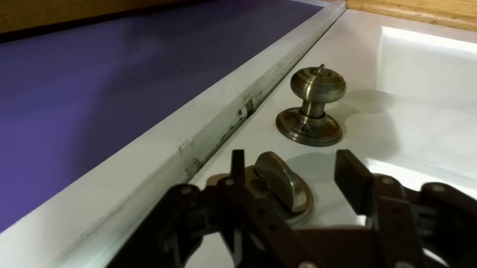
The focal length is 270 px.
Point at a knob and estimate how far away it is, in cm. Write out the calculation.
Location: (307, 125)
Opposite edges: (307, 144), (313, 67)
Span in the image = √((313 − 307)² + (144 − 67)²) = 77 px
Physical span ≈ 7.4 cm
Depth = focal length × physical span ÷ span in the image = 270 × 7.4 ÷ 77 = 25.9 cm
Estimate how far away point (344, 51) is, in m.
0.54
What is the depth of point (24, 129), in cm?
23.6
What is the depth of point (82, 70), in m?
0.34
